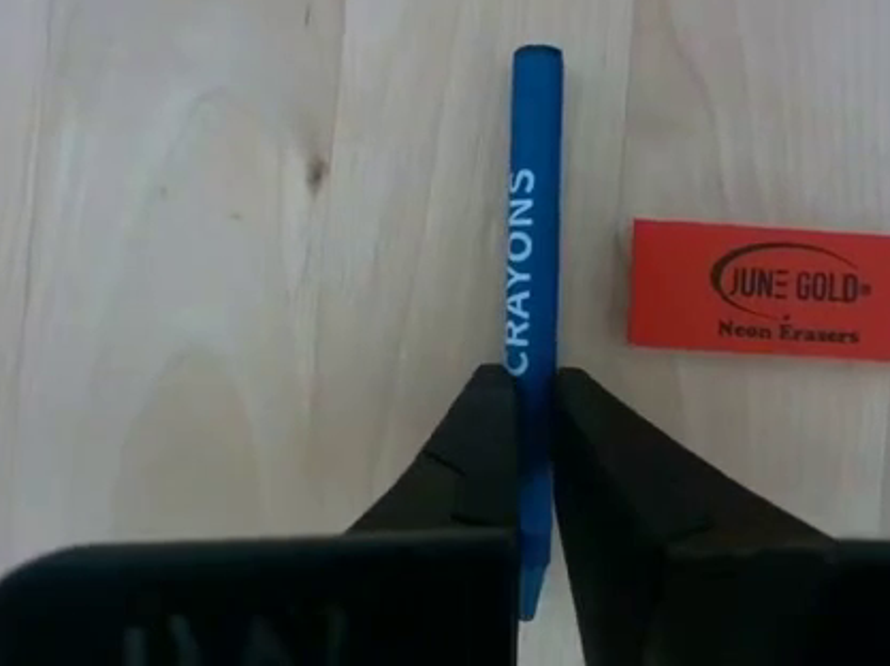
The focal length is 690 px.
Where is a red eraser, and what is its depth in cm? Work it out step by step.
Location: (780, 291)
Edge pixels: (773, 353), (782, 230)
Span in pixels = √((782 - 773)² + (353 - 230)²) = 123 px
True span ≈ 1.8 cm
Depth = focal length × true span / span in pixels = 690 × 1.8 / 123 = 10.1 cm
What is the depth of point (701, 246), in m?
0.098
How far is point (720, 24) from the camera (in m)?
0.103
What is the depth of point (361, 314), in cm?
10.4
